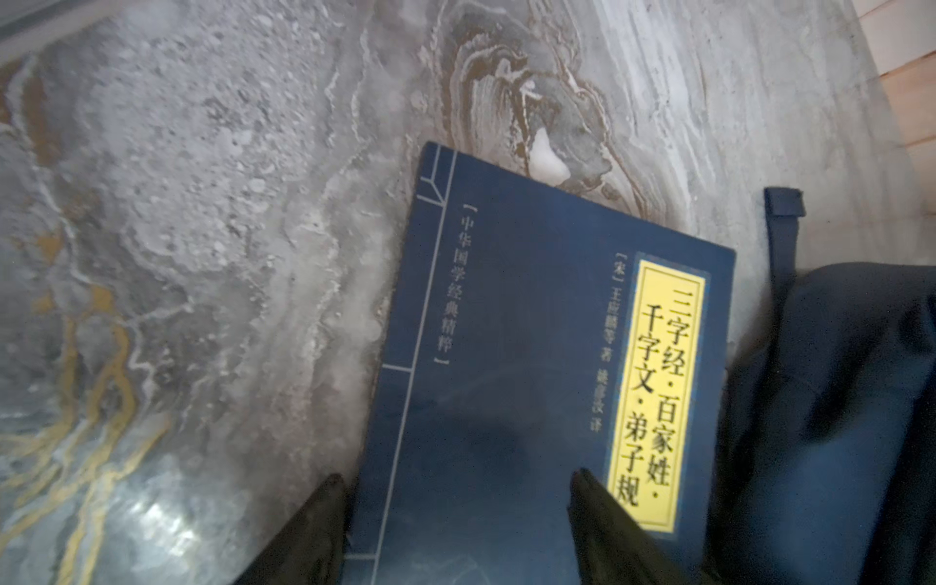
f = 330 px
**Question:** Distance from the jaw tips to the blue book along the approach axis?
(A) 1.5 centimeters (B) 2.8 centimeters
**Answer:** (B) 2.8 centimeters

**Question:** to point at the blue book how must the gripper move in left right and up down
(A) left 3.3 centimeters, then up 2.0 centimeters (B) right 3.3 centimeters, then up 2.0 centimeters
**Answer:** (B) right 3.3 centimeters, then up 2.0 centimeters

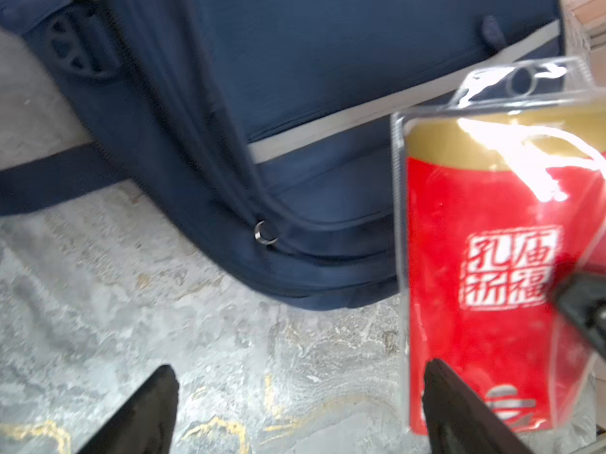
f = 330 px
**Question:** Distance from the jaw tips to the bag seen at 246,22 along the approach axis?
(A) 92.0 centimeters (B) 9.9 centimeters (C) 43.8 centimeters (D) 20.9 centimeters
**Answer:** (B) 9.9 centimeters

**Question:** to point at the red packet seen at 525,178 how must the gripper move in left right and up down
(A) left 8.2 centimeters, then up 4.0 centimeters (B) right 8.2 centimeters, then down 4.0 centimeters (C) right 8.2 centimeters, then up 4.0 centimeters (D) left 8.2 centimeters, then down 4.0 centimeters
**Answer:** (C) right 8.2 centimeters, then up 4.0 centimeters

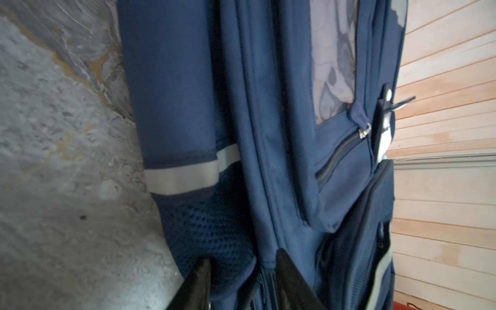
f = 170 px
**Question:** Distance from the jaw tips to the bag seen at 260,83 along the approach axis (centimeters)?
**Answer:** 1.5 centimeters.

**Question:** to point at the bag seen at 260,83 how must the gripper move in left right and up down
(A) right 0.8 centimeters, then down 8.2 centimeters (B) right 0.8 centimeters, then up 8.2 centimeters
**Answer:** (B) right 0.8 centimeters, then up 8.2 centimeters

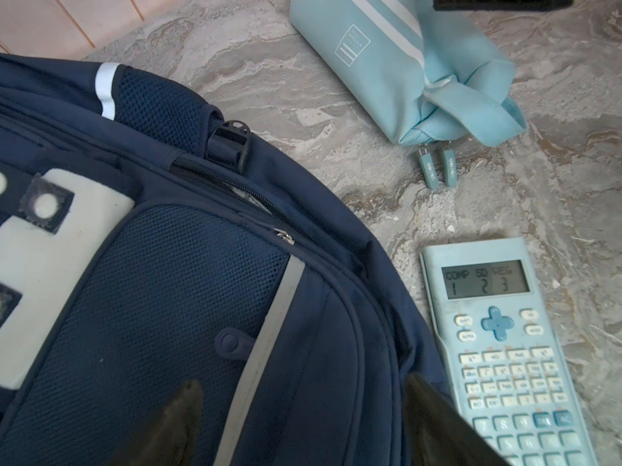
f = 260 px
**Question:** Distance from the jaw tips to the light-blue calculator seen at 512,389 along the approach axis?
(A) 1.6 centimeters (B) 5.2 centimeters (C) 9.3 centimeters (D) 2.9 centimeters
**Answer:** (B) 5.2 centimeters

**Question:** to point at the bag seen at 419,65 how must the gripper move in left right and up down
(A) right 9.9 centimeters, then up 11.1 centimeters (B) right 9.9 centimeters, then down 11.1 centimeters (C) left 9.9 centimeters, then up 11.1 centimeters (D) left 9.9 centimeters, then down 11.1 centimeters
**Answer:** (A) right 9.9 centimeters, then up 11.1 centimeters

